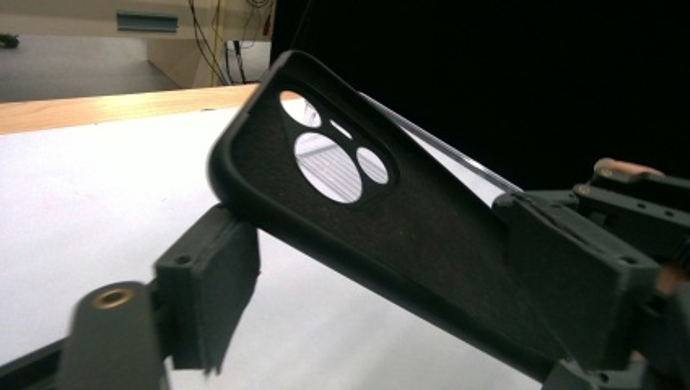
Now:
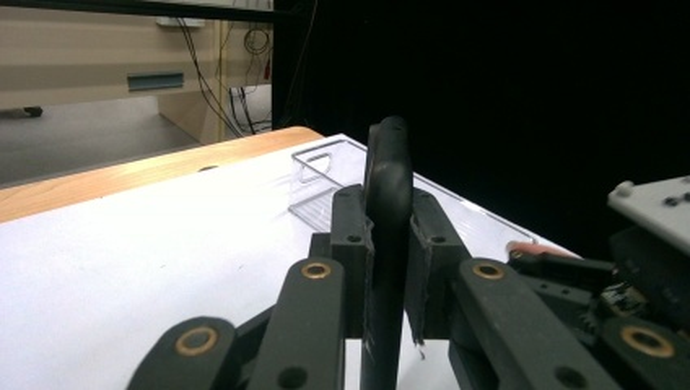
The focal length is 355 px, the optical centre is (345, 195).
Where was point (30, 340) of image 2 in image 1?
[20, 257]
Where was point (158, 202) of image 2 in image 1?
[157, 136]
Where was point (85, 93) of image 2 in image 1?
[69, 26]
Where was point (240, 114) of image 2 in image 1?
[234, 71]
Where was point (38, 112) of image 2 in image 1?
[13, 44]
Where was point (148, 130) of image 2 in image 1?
[135, 77]
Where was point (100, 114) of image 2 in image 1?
[83, 54]
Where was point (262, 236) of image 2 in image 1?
hidden
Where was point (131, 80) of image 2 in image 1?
[120, 18]
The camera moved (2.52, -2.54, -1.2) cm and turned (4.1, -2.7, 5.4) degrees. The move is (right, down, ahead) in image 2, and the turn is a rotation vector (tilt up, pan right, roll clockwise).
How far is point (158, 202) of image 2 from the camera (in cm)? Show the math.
Same point in image 1: (157, 136)
Lens distortion: small
With the camera's turn undone = (157, 136) rotated by (-4.1, 2.7, -5.4) degrees = (176, 179)
Parallax in y = 179 - 202 = -23 px
Pixels from centre = 179 - 195 = -16 px
Depth = (focal length * move down - pixels from centre * move ahead) / parallax = (355 * (-2.54) - (-16) * (-1.2)) / (-23) = (-901.7 - 19.2) / (-23) = -920.9 / (-23) = 40.0 cm
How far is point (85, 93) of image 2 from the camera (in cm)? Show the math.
Same point in image 1: (69, 26)
Lens distortion: small
With the camera's turn undone = (69, 26) rotated by (-4.1, 2.7, -5.4) degrees = (89, 85)
Parallax in y = 85 - 93 = -8 px, too small to triangulate
Depth: about 122.4 cm
